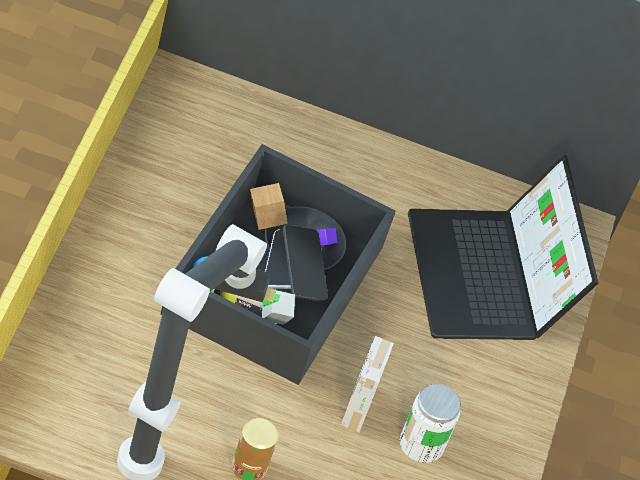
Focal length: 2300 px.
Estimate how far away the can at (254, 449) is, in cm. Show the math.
Real size ≈ 6.3 cm
Endpoints: (238, 444), (271, 455)
Size in the image = √((271 − 238)² + (455 − 444)²) = 35 px
Depth = focal length × real size ÷ size in the image = 2300 × 6.3 ÷ 35 = 414.0 cm
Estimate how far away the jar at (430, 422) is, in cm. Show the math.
Real size ≈ 8.5 cm
Endpoints: (409, 413), (451, 432)
Size in the image = √((451 − 409)² + (432 − 413)²) = 46 px
Depth = focal length × real size ÷ size in the image = 2300 × 8.5 ÷ 46 = 425.0 cm
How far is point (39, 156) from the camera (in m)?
5.537
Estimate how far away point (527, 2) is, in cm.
446.5
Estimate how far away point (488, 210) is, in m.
4.759
